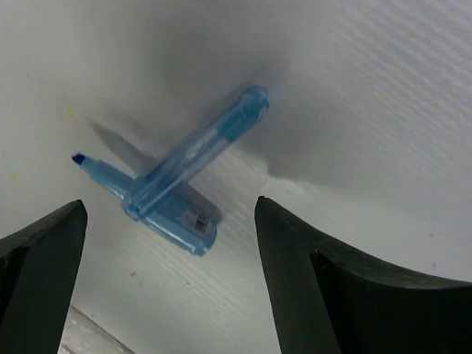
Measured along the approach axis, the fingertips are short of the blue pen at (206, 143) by three centimetres.
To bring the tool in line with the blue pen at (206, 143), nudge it right.
